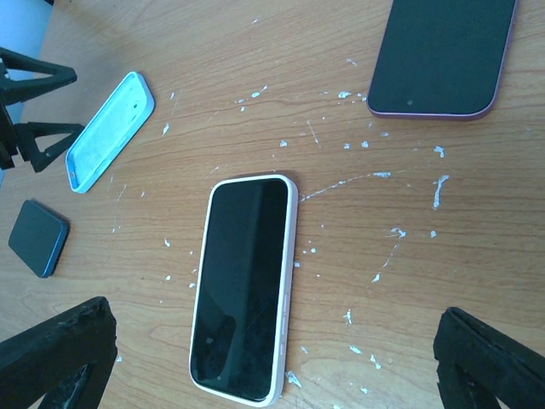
Q: If the gripper moves left in the camera's view, relative to the blue-edged phone at (x=38, y=236) is it heading toward it or away from it?
A: toward it
Q: Suppose a grasp at the current spot misses the blue-edged phone at (x=38, y=236). Seen from the camera, which side of the empty grasp is the blue-edged phone at (x=38, y=236) on, left or right?
A: left
